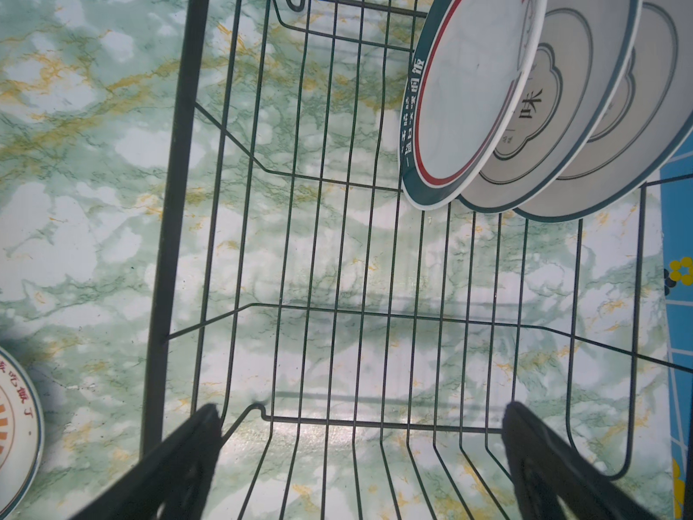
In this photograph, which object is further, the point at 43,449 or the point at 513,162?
the point at 43,449

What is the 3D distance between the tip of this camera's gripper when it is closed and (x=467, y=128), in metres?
0.189

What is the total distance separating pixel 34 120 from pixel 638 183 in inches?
19.74

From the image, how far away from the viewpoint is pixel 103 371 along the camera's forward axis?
0.285 metres

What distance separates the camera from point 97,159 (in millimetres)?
290

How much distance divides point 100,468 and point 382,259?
327mm

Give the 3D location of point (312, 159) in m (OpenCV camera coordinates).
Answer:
(-0.034, -0.099, 0.304)

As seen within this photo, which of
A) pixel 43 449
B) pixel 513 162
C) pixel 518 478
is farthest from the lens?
pixel 43 449

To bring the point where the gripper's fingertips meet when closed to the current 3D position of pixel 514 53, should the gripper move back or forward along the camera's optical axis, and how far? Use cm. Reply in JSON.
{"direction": "forward", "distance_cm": 6.6}

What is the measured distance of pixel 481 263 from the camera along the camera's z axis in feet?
1.016

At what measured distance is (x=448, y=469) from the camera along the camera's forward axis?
30.5cm

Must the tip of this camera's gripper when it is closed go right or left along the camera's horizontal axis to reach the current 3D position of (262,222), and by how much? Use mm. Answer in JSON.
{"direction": "left", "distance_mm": 88}

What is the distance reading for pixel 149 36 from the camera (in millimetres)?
297

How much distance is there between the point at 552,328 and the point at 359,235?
232 millimetres

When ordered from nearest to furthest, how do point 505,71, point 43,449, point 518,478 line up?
point 518,478
point 505,71
point 43,449

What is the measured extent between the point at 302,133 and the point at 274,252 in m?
0.120

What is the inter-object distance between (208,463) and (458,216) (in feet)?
0.956

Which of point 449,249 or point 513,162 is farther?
point 449,249

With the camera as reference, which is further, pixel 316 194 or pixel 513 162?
pixel 316 194

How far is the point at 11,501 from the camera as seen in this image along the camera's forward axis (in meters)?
0.265

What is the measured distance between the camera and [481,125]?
184 millimetres

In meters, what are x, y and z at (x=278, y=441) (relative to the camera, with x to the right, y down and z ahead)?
(-0.067, 0.169, 0.294)

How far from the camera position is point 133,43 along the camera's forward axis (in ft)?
0.970

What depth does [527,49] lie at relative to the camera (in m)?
0.143

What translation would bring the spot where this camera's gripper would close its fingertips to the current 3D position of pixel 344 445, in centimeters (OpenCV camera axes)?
(-0.4, 12.6, 20.2)

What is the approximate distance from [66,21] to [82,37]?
2.0cm

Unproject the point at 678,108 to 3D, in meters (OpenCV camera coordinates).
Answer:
(0.194, -0.082, 0.162)
